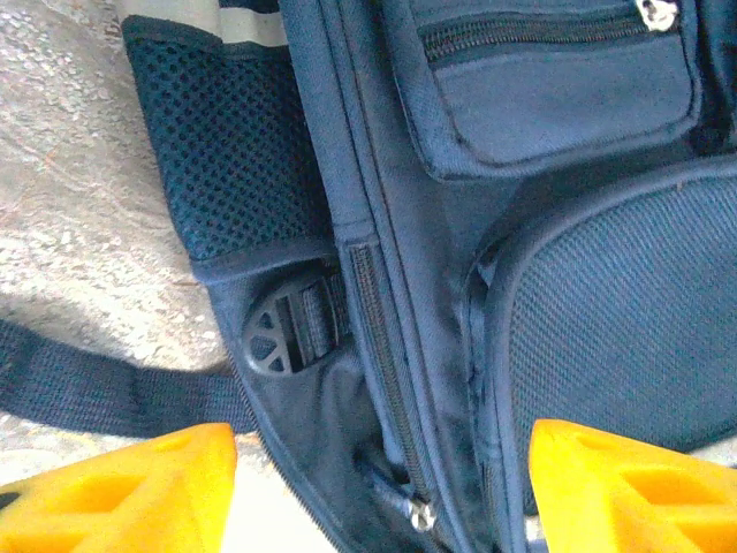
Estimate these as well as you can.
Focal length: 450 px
Which of the spot at pixel (706, 403) and the spot at pixel (50, 227) is at the greater distance from the camera?
[a] the spot at pixel (50, 227) [b] the spot at pixel (706, 403)

b

Can you see whether the spot at pixel (243, 492) or the spot at pixel (401, 151) is farther from the camera?
[a] the spot at pixel (243, 492) [b] the spot at pixel (401, 151)

a

Determine whether the spot at pixel (165, 262) is positioned farther from the camera than the spot at pixel (431, 16).
[a] No [b] Yes

b

For this image, is the side strap at (104, 386) less than 59 mm away from the camera?
[a] No [b] Yes

a

how far the side strap at (104, 386) from the spot at pixel (50, 227)
[a] 28 mm [b] 53 mm

b

How far from the camera would you say the spot at pixel (259, 452) is?
[a] 188 mm [b] 95 mm [c] 372 mm

a

